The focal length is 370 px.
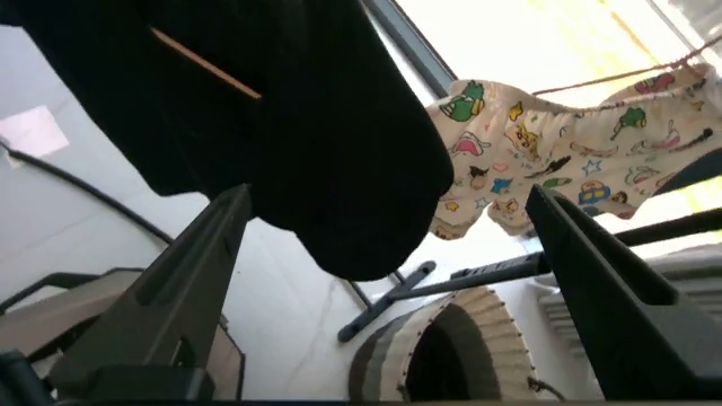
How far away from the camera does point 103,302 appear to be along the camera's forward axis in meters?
0.868

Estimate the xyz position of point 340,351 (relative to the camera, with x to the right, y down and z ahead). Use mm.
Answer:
(-52, 475, 1165)

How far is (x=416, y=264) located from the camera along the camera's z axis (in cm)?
131.6

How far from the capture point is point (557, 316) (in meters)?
1.398

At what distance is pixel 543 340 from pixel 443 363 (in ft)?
1.584

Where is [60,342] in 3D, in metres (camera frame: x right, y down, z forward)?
(-0.693, 0.328, 0.850)

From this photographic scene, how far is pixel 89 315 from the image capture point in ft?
2.819

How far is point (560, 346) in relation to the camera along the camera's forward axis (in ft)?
4.556

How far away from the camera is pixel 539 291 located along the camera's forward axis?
4.757ft

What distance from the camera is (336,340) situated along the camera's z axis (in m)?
1.172

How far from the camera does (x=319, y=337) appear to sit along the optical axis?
1.160 metres

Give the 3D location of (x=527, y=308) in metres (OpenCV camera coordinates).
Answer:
(0.664, 0.411, 1.407)

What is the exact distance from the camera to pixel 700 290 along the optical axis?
0.985m
